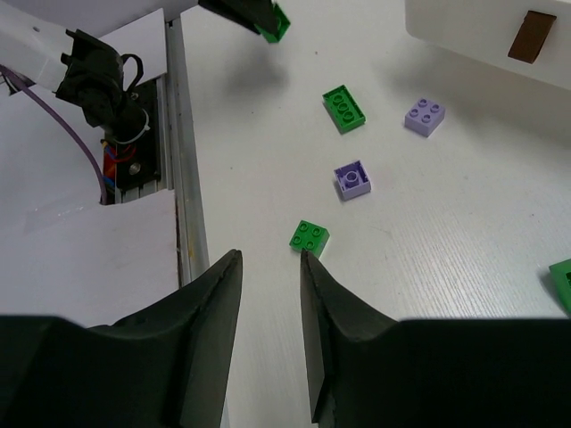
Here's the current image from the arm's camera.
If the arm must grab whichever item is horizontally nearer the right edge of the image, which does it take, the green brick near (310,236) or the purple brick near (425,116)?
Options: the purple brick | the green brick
the purple brick
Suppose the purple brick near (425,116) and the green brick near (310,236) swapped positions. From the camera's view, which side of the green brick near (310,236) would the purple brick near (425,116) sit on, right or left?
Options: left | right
left
